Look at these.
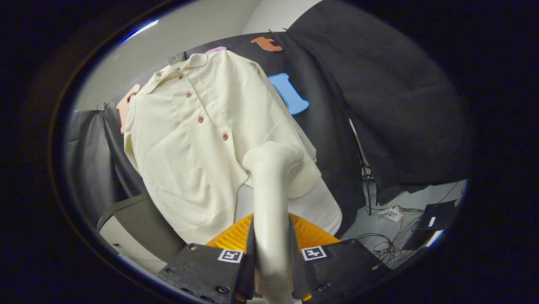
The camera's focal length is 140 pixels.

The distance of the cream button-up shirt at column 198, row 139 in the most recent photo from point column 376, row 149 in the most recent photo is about 1.012 m.
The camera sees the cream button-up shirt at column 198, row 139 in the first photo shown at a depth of 0.260 m.
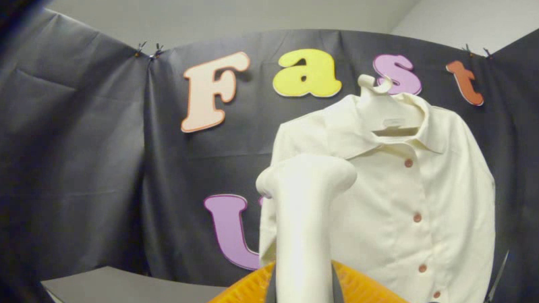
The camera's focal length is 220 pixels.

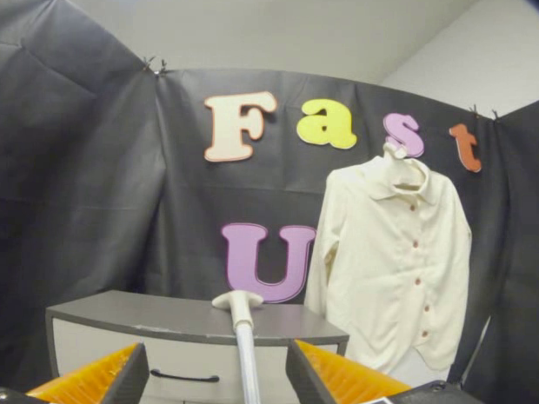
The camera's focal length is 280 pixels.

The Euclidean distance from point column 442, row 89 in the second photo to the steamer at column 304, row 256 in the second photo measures 0.975 m.
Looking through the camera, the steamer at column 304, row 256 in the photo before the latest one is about 0.109 m away.
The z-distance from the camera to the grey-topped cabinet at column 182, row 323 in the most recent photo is 0.417 m.
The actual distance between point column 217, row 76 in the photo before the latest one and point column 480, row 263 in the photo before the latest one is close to 0.964 m.
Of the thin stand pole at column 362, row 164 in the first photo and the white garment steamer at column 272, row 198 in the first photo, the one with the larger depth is the thin stand pole.
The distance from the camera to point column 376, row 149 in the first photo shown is 0.760 m.
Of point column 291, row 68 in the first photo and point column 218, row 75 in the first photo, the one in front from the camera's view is point column 218, row 75 in the first photo.
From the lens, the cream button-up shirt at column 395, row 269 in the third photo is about 0.586 m away.
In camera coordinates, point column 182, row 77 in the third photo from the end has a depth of 0.264 m.
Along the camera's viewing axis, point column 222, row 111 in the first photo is 0.275 m out.
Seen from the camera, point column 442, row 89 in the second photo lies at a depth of 0.682 m.
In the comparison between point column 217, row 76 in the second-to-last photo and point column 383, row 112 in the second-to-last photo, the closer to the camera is point column 383, row 112 in the second-to-last photo.
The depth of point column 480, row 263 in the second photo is 0.200 m.
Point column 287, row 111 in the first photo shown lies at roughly 0.312 m from the camera.
